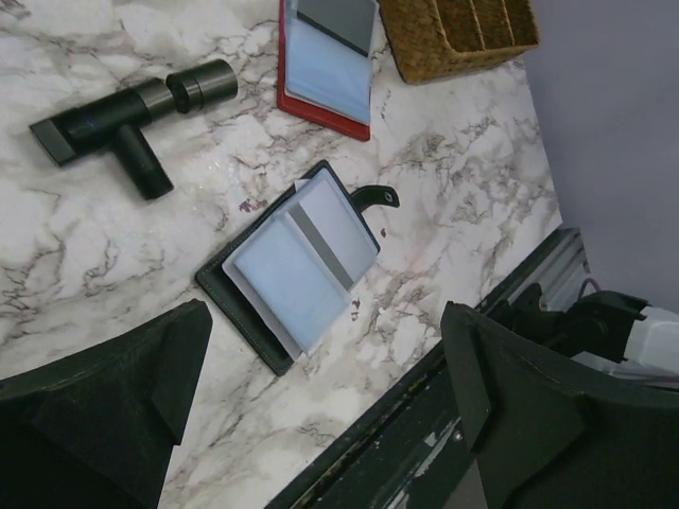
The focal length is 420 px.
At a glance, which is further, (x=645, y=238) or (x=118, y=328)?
(x=645, y=238)

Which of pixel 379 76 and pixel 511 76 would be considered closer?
pixel 379 76

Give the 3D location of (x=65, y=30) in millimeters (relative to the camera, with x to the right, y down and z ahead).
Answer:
(-164, -135, 242)

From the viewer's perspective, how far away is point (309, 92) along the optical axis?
0.350 m

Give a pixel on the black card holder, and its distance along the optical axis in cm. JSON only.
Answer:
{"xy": [299, 266], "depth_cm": 32.6}

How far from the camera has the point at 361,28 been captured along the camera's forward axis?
39.1cm

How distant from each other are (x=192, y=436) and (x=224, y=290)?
0.324 ft

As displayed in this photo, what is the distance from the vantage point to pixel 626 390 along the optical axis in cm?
7.2

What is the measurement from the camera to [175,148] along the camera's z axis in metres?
0.281

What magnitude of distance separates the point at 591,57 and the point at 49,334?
0.772m

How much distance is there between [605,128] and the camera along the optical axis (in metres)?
0.662

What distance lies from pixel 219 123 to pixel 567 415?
29.5 centimetres

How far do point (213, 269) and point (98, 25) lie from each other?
0.548ft

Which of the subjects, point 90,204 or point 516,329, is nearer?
point 90,204

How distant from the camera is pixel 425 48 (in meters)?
0.421

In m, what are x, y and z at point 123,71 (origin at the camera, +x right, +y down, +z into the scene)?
(-0.140, -0.120, 0.262)

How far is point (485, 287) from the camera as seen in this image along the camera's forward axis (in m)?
0.539

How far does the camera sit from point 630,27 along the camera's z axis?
596 mm
